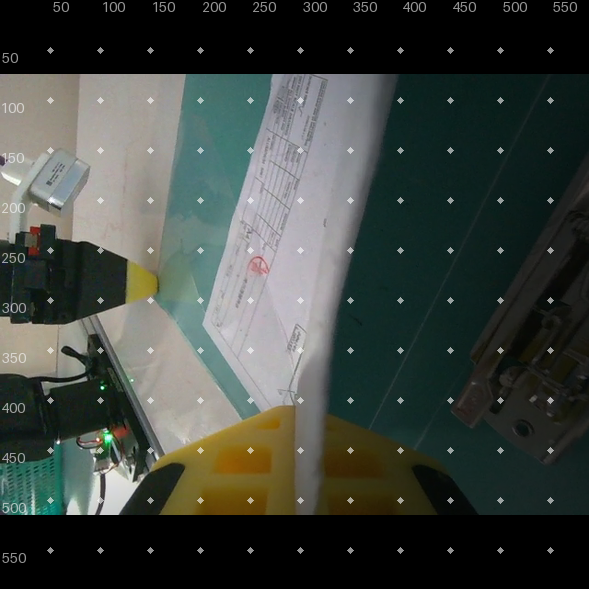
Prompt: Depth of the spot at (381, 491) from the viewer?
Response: approx. 5.8 centimetres

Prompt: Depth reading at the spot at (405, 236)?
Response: approx. 14.0 centimetres

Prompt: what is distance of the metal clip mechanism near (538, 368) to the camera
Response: approx. 10.5 centimetres

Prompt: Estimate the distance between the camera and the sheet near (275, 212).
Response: approx. 19.8 centimetres

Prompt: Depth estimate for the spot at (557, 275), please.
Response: approx. 10.3 centimetres

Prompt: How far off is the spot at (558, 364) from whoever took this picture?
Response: approx. 10.3 centimetres

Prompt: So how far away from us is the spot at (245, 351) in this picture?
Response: approx. 22.9 centimetres

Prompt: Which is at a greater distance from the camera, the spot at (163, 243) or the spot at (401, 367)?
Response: the spot at (163, 243)

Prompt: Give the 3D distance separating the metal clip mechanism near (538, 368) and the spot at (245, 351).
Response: approx. 16.2 centimetres

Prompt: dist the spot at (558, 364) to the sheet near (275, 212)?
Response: approx. 14.4 centimetres

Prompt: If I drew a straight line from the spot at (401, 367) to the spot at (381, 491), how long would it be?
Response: approx. 9.3 centimetres

